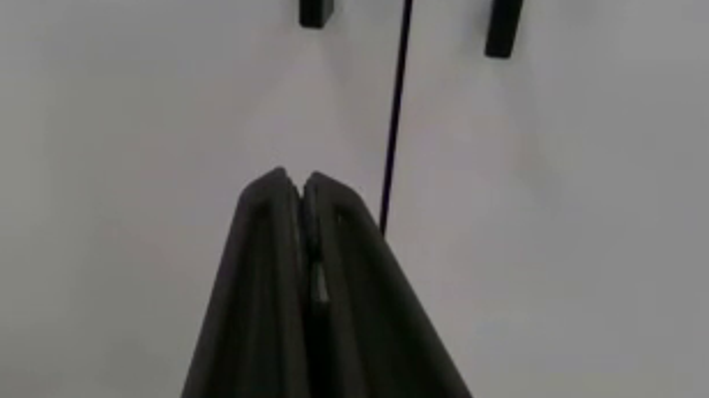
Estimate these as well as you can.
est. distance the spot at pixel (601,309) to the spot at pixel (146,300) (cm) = 28
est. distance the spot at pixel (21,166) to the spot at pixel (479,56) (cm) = 28
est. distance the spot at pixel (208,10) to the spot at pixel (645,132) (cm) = 20
